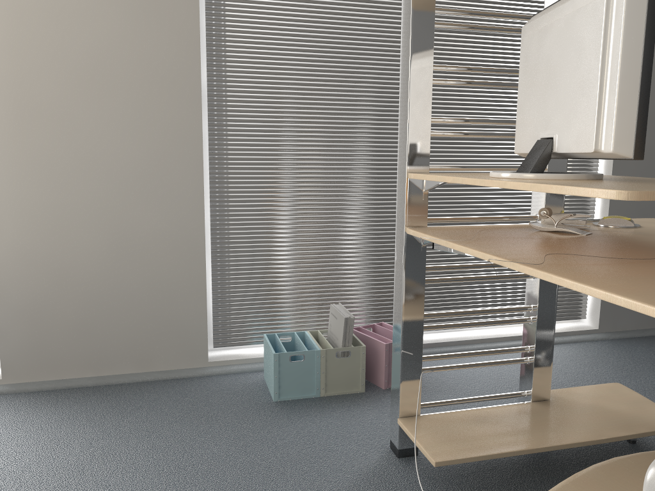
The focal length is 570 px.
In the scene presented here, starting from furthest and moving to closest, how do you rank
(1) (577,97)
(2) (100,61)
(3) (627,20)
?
(2) (100,61) → (1) (577,97) → (3) (627,20)

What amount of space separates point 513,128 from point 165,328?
1858 mm

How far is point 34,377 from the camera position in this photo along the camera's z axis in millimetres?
2271

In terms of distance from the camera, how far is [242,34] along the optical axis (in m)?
2.35

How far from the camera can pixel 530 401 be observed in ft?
6.16

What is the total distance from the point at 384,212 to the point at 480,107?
0.67 meters

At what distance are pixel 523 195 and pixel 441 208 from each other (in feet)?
1.46

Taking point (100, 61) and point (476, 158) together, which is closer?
point (100, 61)

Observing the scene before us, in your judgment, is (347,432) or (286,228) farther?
(286,228)

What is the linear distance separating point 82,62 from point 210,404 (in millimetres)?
1381

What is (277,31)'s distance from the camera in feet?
7.82

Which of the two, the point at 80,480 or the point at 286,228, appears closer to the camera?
the point at 80,480

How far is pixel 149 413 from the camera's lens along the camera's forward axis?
6.80 feet

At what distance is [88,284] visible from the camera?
7.45 ft

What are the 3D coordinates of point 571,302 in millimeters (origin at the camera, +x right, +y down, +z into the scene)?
(1283, 298, 2982)

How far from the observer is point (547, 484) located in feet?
5.39

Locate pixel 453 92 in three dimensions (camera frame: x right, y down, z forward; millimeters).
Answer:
(584, -708, 2623)

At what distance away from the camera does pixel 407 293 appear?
1.70 meters

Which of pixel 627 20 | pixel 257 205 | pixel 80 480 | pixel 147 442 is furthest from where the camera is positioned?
pixel 257 205

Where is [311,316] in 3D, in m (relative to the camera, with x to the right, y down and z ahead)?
(-0.08, 0.33, 2.61)

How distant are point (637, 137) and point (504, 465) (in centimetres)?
112

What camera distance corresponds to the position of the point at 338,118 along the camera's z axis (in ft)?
8.20

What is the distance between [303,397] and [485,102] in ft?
5.23
